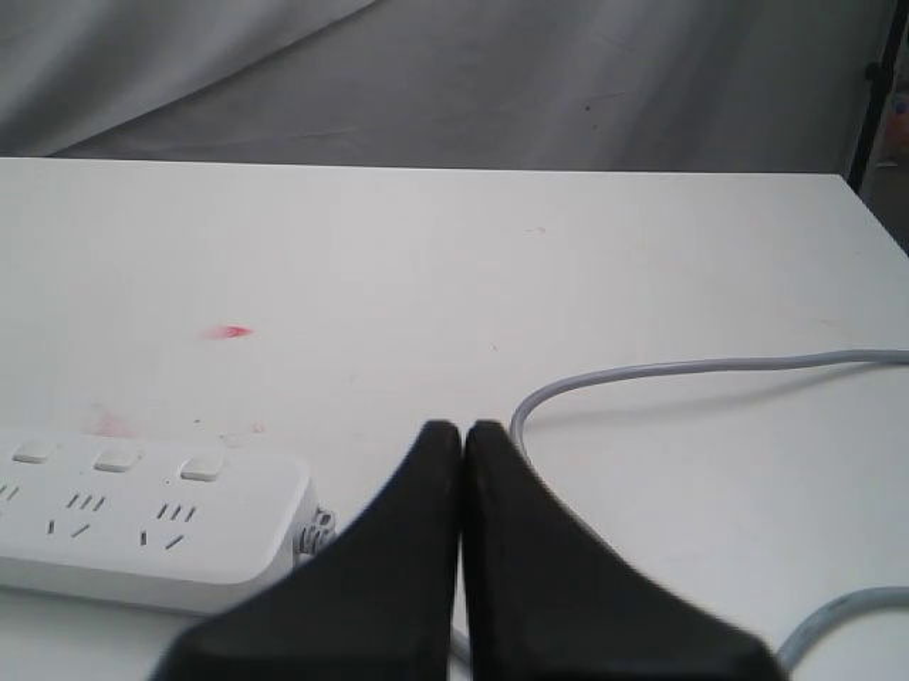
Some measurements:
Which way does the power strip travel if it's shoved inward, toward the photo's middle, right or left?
right

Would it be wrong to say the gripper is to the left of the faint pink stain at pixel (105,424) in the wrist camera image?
yes

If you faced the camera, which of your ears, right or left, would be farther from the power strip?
left

